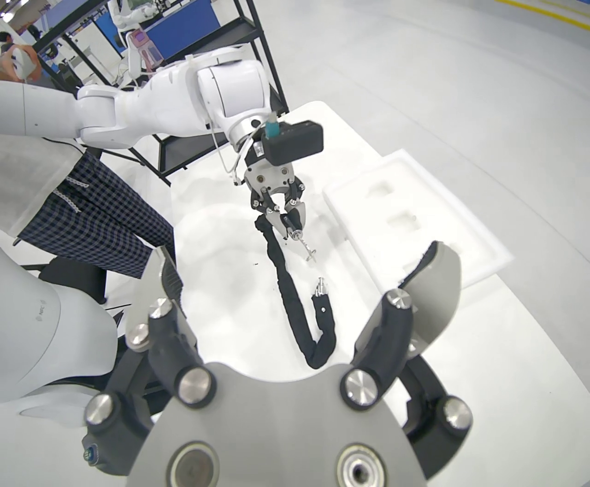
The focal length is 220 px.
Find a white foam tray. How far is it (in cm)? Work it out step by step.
Position in the image: (390, 210)
Edges: (361, 259), (459, 200)
Size in the image = √((459 - 361)² + (259 - 200)²) = 114 px
Actual size ≈ 21.2 cm
Distance = focal length · actual size / size in the image = 220 · 21.2 / 114 = 40.9 cm
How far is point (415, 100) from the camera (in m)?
1.447
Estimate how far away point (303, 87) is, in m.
1.936
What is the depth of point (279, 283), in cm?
46.0
